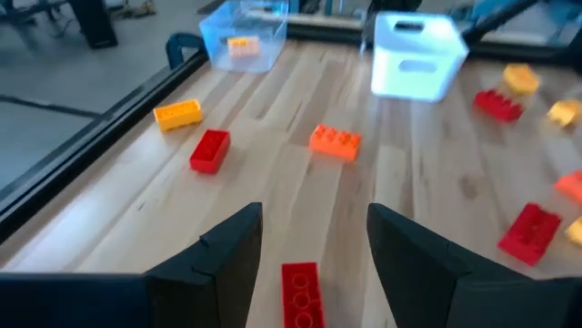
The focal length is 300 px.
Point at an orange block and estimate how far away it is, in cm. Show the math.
Location: (336, 141)
Edges: (310, 136), (358, 148)
Size in pixels = √((358 − 310)² + (148 − 136)²) = 49 px
True size ≈ 6.6 cm
Depth = focal length × true size / size in pixels = 300 × 6.6 / 49 = 40.4 cm
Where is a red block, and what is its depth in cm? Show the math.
Location: (302, 293)
Edges: (282, 295), (320, 295)
Size in pixels = 320 − 282 = 38 px
True size ≈ 3.2 cm
Depth = focal length × true size / size in pixels = 300 × 3.2 / 38 = 25.3 cm
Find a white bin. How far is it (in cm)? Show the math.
Location: (416, 56)
Edges: (372, 51), (464, 61)
Size in pixels = √((464 − 372)² + (61 − 51)²) = 93 px
True size ≈ 13.9 cm
Depth = focal length × true size / size in pixels = 300 × 13.9 / 93 = 44.8 cm
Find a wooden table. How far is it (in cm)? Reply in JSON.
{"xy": [427, 210], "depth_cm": 33.2}
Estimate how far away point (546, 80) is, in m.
0.555
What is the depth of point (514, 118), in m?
0.457
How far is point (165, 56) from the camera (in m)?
2.591
